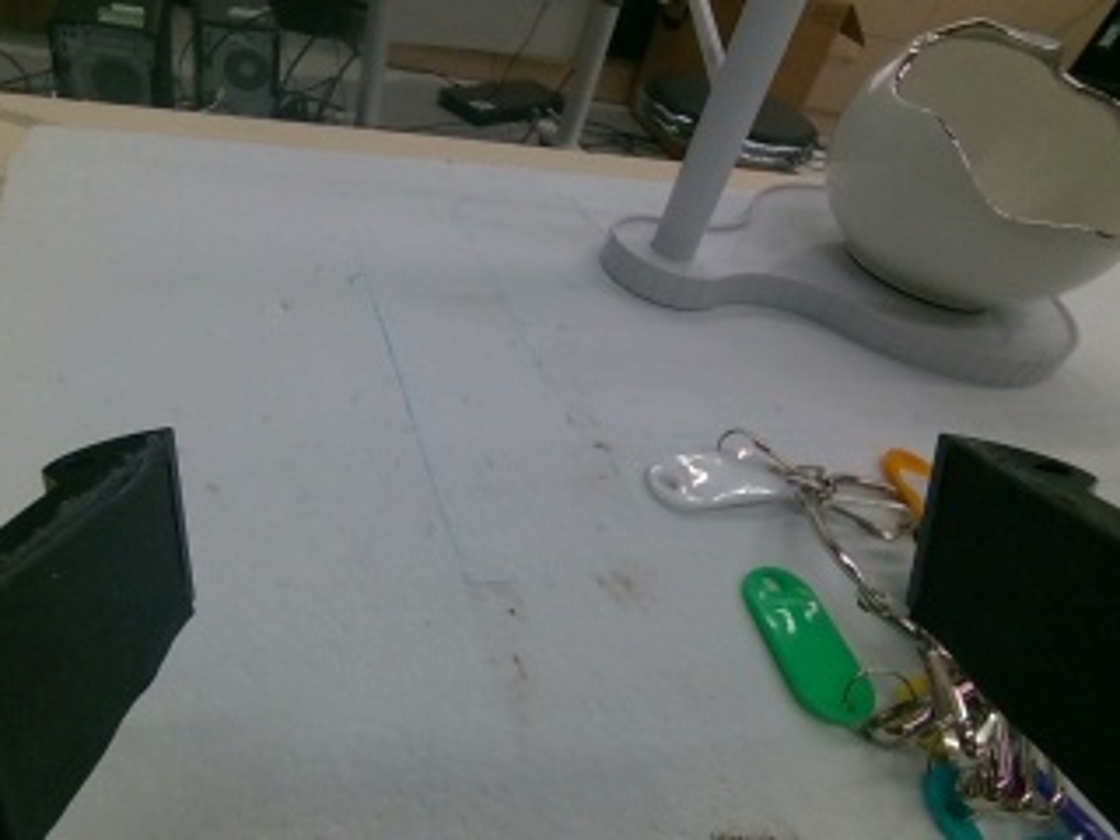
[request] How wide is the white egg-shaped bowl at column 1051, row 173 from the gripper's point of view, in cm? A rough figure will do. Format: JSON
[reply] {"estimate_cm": 13}
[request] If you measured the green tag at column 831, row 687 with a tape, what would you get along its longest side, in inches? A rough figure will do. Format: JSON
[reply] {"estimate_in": 2}
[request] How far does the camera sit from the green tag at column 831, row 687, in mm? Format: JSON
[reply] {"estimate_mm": 193}
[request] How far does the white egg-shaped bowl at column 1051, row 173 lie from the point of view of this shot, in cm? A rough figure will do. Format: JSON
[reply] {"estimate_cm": 37}
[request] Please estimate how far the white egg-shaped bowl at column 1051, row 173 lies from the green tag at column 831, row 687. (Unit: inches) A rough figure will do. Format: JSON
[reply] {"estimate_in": 13}
